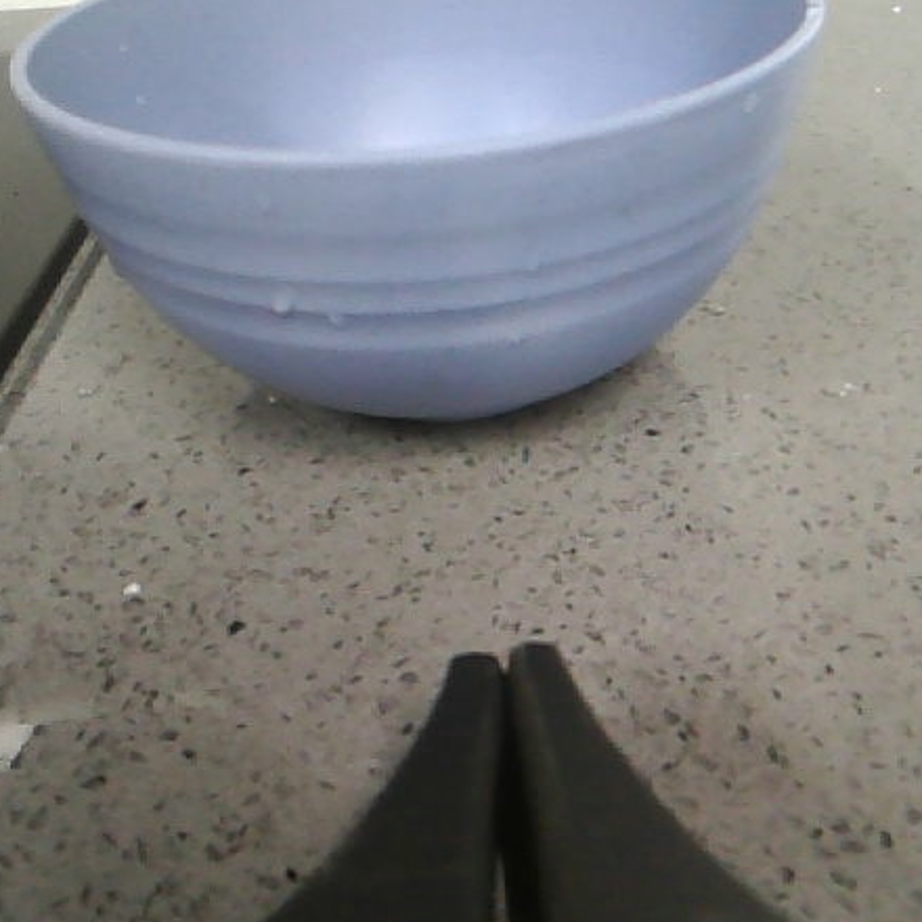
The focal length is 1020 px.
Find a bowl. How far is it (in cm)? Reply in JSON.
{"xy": [424, 198], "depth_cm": 14.6}
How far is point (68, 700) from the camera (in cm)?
16.4
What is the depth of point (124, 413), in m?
0.227
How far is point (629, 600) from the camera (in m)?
0.176
